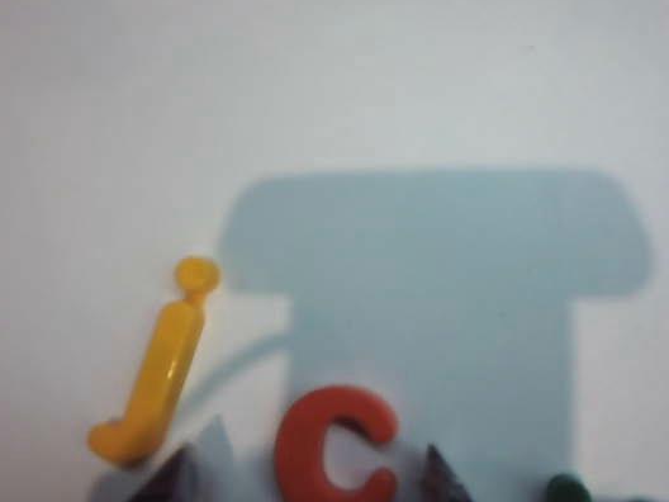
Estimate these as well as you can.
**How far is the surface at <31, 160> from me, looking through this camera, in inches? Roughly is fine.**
5

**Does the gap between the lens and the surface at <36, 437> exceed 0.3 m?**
no

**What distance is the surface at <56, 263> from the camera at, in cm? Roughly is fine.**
12

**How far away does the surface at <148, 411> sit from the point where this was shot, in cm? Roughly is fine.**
11

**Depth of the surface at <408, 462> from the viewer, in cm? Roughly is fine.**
10

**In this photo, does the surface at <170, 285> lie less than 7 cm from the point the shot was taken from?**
no

